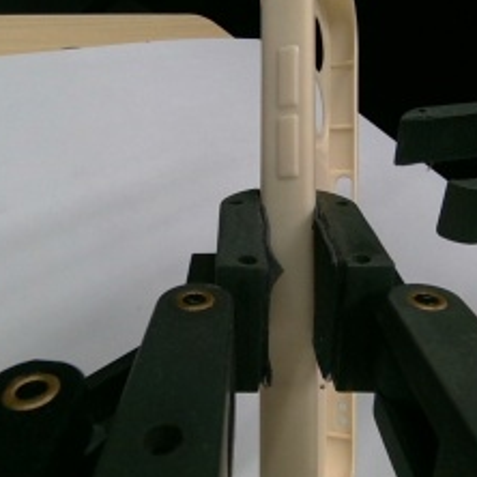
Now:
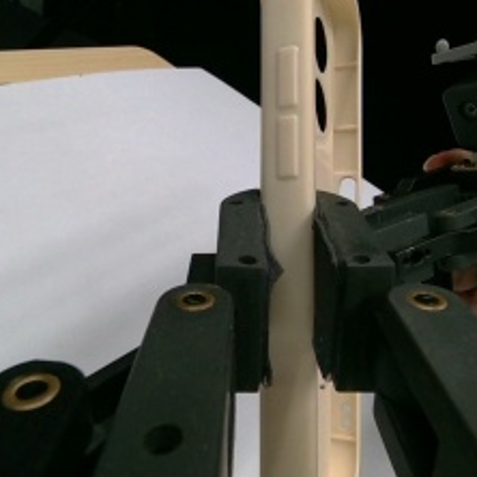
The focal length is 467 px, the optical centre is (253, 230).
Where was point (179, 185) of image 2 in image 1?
[242, 157]
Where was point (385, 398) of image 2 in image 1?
on the gripper
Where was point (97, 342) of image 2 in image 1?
hidden
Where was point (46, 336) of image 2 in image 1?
[123, 297]
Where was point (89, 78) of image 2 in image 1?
[154, 45]
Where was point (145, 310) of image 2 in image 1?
hidden
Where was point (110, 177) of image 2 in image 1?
[177, 145]
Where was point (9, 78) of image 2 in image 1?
[77, 42]
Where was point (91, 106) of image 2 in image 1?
[157, 73]
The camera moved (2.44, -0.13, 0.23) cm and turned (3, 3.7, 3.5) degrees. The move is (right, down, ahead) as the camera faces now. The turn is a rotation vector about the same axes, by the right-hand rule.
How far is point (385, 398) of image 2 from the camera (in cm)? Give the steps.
In image 1: it moves with the camera, so can't triangulate
Depth ≈ 7.9 cm
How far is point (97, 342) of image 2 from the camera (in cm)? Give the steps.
In image 1: hidden, so can't triangulate
Depth ≈ 24.7 cm
